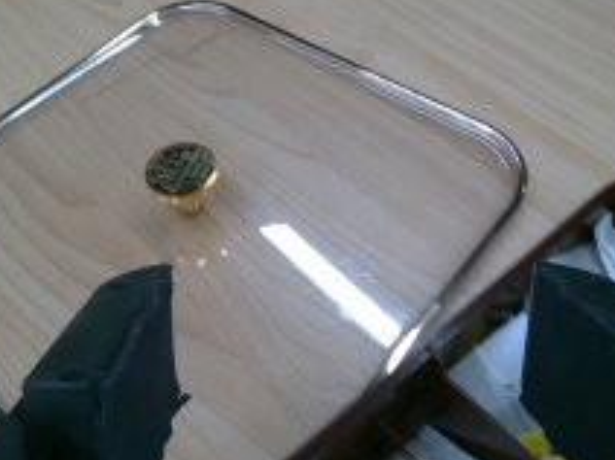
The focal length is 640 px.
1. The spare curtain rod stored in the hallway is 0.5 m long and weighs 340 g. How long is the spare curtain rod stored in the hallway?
The spare curtain rod is 0.5 m long.
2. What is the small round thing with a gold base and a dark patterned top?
A knob.
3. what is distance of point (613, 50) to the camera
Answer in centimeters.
Seen from the camera, point (613, 50) lies at a depth of 36.3 cm.
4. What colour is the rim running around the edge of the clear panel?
The rim is a shiny silver colour.
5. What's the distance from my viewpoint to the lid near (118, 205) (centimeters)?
The estimated depth of the lid near (118, 205) from the camera is 30.7 cm.
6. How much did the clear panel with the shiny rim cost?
Can't tell from the photo.
